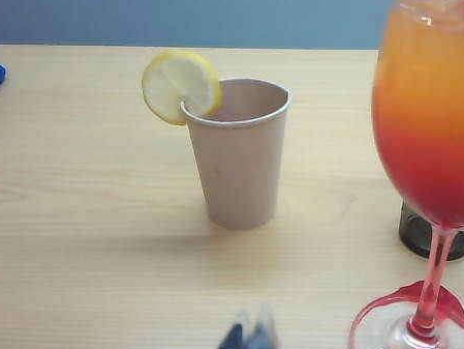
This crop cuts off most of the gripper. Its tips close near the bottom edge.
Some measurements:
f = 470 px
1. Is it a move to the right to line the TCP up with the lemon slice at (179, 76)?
no
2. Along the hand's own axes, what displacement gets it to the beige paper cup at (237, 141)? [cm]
left 2.8, then down 5.8, then forward 20.1
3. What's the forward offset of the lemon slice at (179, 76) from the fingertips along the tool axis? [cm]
23.7
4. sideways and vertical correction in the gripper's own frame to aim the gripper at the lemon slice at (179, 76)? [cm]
left 7.0, then down 2.7
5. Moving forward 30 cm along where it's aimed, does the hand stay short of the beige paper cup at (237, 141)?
no
